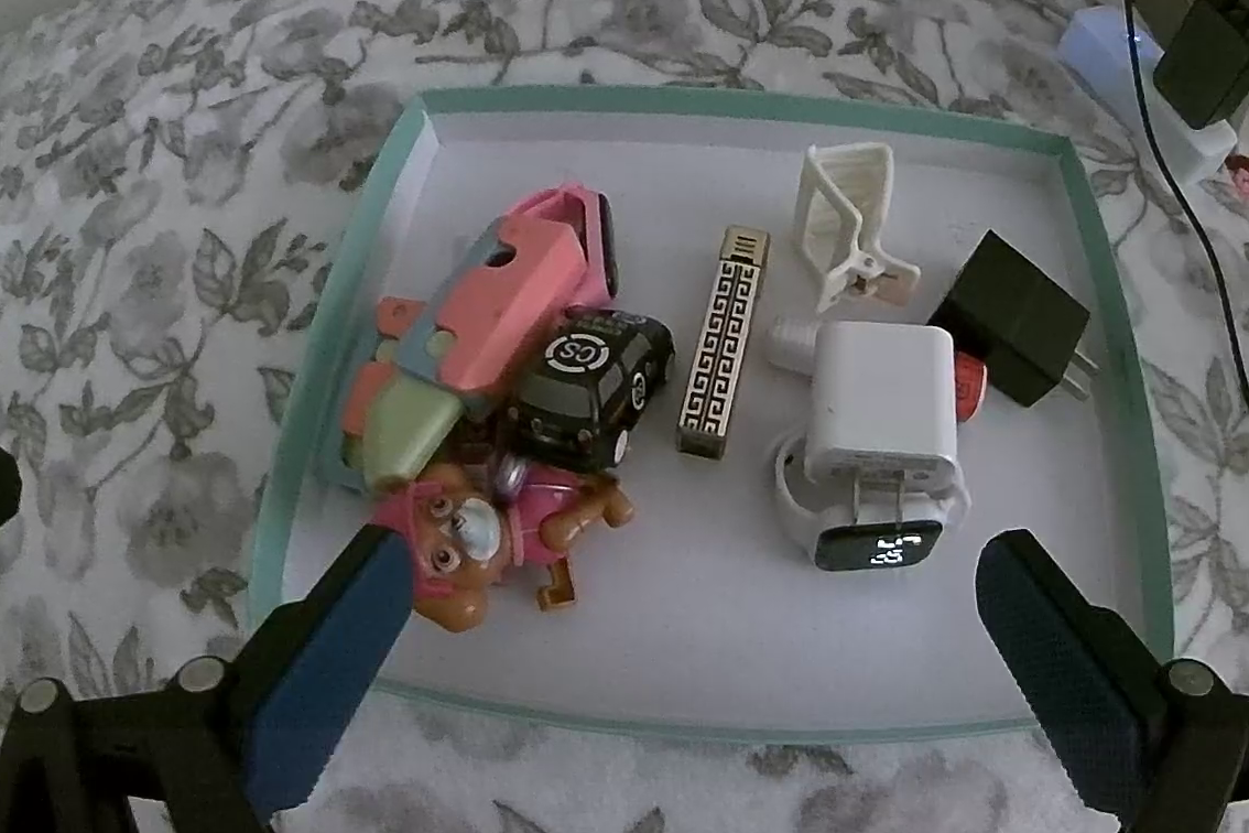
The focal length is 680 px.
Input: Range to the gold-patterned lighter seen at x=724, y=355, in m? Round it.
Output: 0.22 m, roughly.
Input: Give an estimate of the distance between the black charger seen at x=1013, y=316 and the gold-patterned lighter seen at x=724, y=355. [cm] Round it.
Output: About 10 cm, straight-line.
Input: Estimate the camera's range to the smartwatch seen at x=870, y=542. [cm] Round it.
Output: Roughly 18 cm from the viewpoint.
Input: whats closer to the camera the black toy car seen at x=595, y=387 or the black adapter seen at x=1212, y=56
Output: The black toy car is closer to the camera.
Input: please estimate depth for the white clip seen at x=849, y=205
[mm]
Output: Its depth is about 209 mm.
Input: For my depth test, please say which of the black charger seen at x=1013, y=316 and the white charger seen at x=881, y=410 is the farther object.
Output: The black charger is the more distant one.
